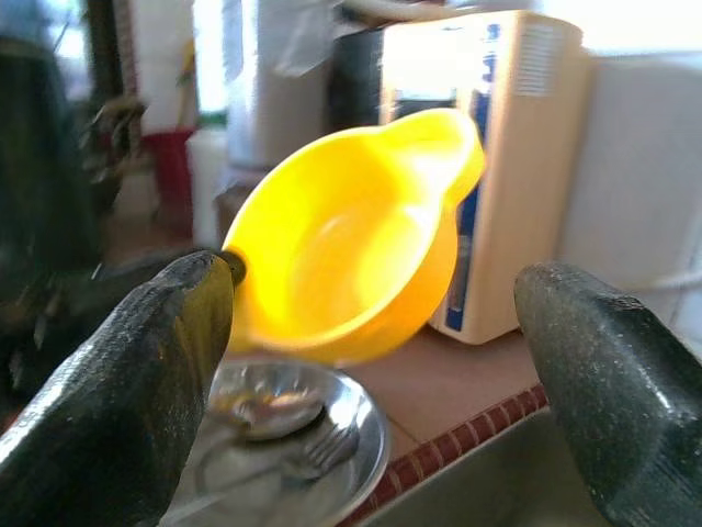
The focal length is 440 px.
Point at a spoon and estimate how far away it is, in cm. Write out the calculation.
Location: (259, 417)
Endpoints: (213, 418), (318, 415)
Size in the image = √((318 − 213)² + (418 − 415)²) = 105 px
Physical size ≈ 7.6 cm
Depth = focal length × physical size / size in the image = 440 × 7.6 / 105 = 31.8 cm
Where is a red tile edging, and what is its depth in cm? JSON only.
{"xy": [410, 469], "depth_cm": 29.0}
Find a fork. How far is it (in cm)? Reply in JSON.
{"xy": [327, 450], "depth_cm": 29.0}
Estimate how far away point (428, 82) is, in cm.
37.7
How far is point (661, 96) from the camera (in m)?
0.390
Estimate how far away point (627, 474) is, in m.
0.063
